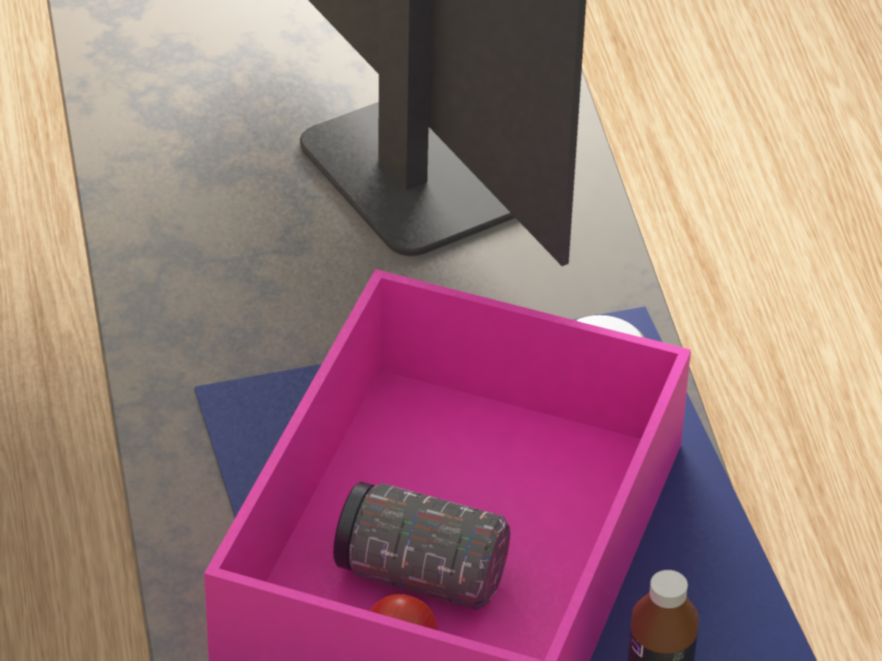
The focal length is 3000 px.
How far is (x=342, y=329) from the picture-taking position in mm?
2679

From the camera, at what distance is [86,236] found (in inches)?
116.15

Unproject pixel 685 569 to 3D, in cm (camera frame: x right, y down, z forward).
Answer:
(21.5, 21.0, 263.8)

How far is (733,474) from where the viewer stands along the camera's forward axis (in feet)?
12.84

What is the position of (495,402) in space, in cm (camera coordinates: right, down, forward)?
(5.0, 6.6, 278.3)

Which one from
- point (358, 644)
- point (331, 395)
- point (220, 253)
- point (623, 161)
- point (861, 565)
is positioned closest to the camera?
point (358, 644)

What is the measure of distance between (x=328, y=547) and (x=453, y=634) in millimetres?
148

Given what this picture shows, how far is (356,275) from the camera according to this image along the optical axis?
9.567 feet

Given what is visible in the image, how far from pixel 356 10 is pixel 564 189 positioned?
377 millimetres

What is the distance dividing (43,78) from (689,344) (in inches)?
42.81

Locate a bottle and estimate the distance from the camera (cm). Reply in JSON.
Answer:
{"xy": [664, 621], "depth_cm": 244.8}

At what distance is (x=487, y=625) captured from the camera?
2.58m

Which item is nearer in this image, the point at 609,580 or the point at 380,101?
the point at 609,580

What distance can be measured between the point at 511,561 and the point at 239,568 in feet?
0.84

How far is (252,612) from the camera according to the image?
8.118 feet

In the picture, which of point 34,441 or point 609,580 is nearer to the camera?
point 609,580

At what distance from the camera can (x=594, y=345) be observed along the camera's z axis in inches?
106.06

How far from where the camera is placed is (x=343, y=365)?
2.68m
